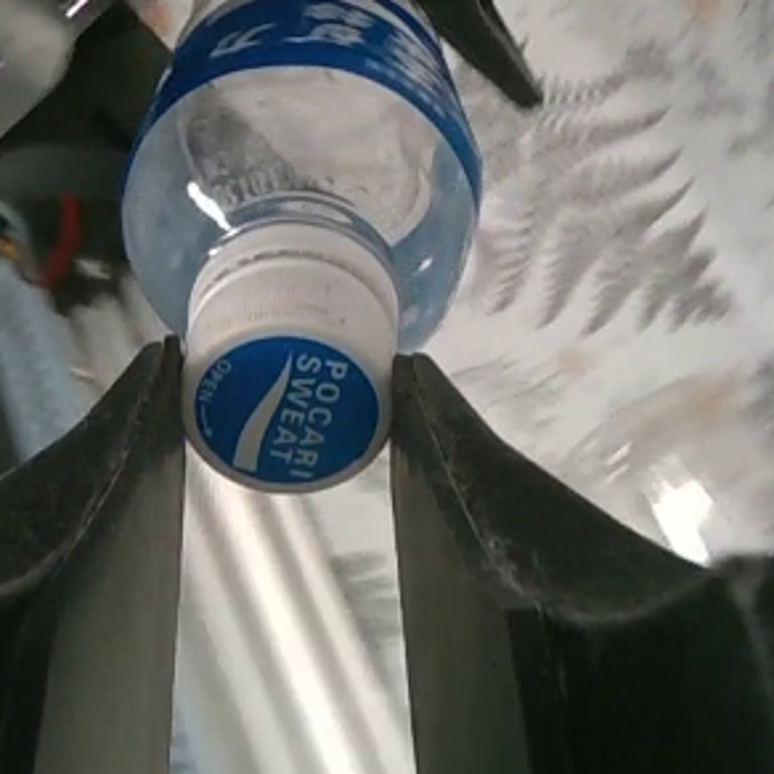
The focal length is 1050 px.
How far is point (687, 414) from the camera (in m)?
0.372
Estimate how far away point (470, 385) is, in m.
0.416
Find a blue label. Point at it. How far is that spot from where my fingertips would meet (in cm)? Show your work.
Where the fingertips would meet: at (295, 368), depth ~ 14.9 cm
Blue label: at (287, 409), depth ~ 11.6 cm
Ahead = object depth - fingertip depth = 11.6 - 14.9 = -3.3 cm
Right of the fingertips ~ 0.0 cm
Down from the fingertips ~ 0.0 cm
Total distance = sqrt(ahead**2 + right**2 + down**2) = sqrt((-3.3)**2 + 0.0**2 + 0.0**2) = 3.3 cm
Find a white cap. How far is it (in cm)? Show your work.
Location: (292, 303)
Edge pixels: (187, 349), (391, 365)
Apparent span = sqrt((391 - 187)**2 + (365 - 349)**2) = 205 px
Physical span ~ 2.8 cm
Distance = focal length * physical span / apparent span = 1050 * 2.8 / 205 = 14.3 cm
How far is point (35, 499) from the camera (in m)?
0.092
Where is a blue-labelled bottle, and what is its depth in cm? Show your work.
Location: (306, 160)
Edge pixels: (139, 145), (460, 270)
Apparent span = sqrt((460 - 139)**2 + (270 - 145)**2) = 344 px
Physical span ~ 6.1 cm
Distance = focal length * physical span / apparent span = 1050 * 6.1 / 344 = 18.6 cm
